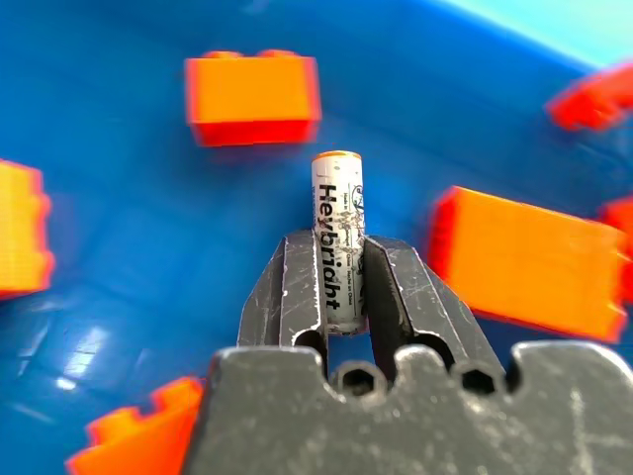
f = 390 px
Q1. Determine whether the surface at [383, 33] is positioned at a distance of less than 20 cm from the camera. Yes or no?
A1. Yes.

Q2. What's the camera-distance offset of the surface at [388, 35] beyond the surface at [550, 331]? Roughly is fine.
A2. Around 3 cm.

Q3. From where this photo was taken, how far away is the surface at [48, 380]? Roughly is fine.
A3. Around 10 cm.

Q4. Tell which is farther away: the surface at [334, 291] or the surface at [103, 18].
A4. The surface at [103, 18].

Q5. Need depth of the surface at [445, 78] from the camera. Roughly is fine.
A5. Around 13 cm.

